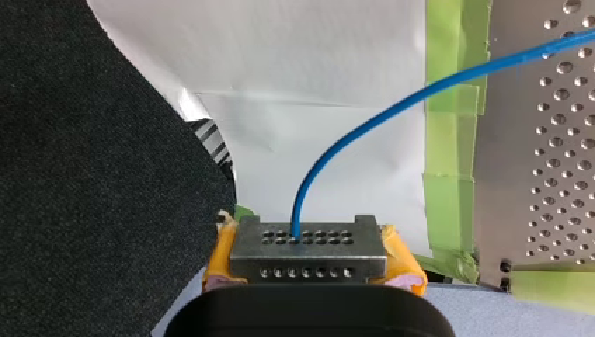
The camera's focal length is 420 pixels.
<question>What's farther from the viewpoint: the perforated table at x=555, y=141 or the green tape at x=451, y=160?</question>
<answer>The green tape, I'd say.</answer>
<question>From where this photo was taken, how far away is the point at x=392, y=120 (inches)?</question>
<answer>It's 14.3 in away.</answer>
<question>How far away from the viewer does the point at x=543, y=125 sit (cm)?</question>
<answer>Somewhere near 30.7 cm.</answer>
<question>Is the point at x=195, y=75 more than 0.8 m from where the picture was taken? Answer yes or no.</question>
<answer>no</answer>
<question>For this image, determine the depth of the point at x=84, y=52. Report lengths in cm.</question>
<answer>Close to 45.3 cm.</answer>
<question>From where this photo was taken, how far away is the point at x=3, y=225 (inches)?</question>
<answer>Estimated at 14.8 in.</answer>
